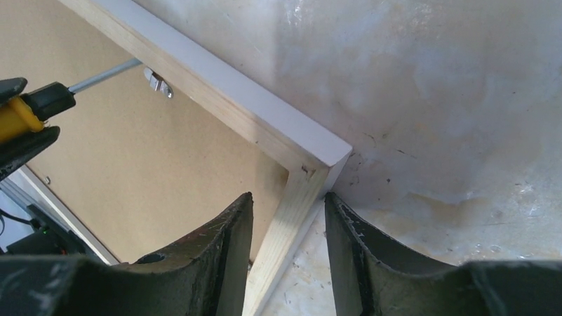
**How far into the scene is the pale rail seen at [281, 246], counting from the camera?
[A] 3.3cm
[B] 9.5cm
[C] 16.2cm
[D] 5.6cm**
C

**distance from fingertips to the screwdriver seen at [22, 112]?
[A] 45.6cm
[B] 88.9cm
[C] 23.3cm
[D] 12.0cm**
D

**How far sideways must you move the gripper to be aligned with the pale rail seen at [281, 246]?**
0.5cm left

